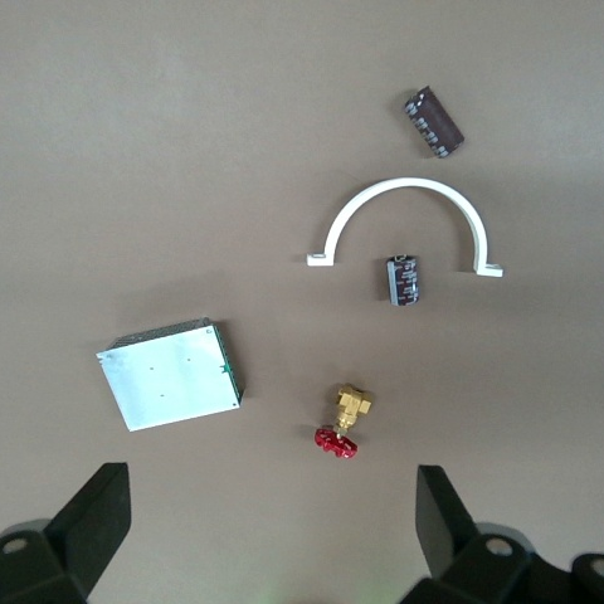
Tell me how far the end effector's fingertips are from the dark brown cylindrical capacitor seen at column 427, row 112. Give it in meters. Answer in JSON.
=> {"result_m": 0.393}
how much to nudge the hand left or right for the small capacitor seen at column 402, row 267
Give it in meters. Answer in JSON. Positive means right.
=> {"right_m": 0.109}
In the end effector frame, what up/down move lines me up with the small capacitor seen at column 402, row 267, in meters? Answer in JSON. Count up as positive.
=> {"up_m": 0.074}
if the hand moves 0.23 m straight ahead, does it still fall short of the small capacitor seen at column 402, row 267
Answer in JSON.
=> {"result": true}
